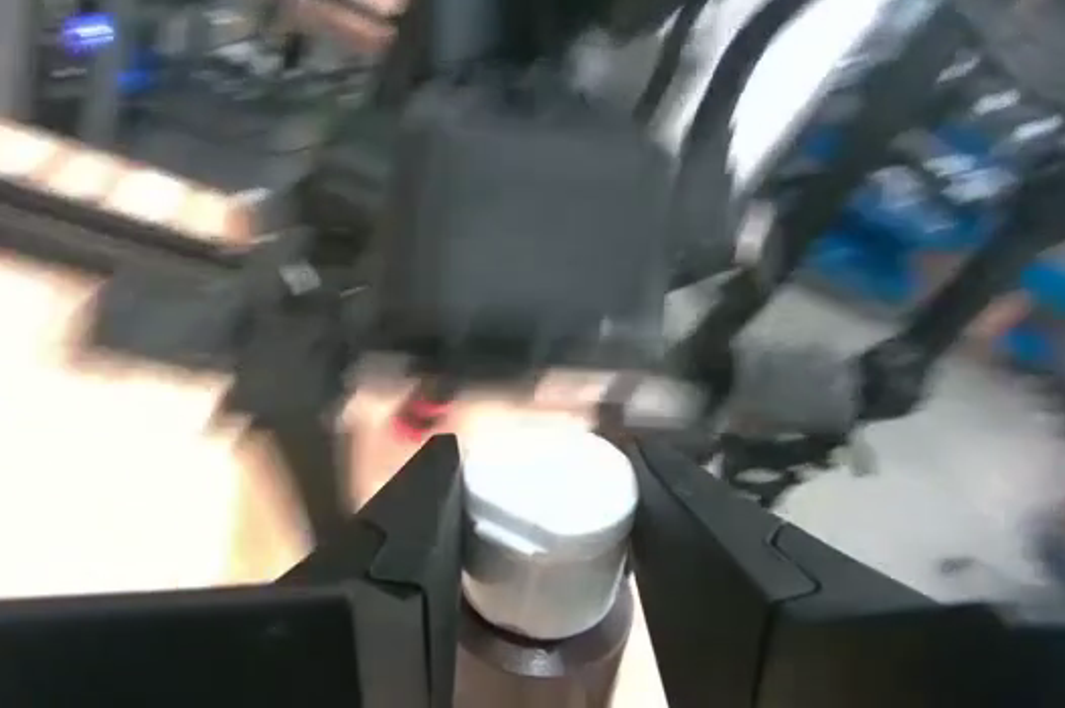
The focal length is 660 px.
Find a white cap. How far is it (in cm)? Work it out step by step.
Position in the image: (549, 476)
Endpoints: (549, 423), (549, 638)
Size in the image = 638 − 423 = 215 px
Actual size ≈ 3.2 cm
Depth = focal length × actual size / size in the image = 660 × 3.2 / 215 = 9.8 cm
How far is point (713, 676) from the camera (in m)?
0.07
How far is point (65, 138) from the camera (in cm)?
197.6
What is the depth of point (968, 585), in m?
2.62
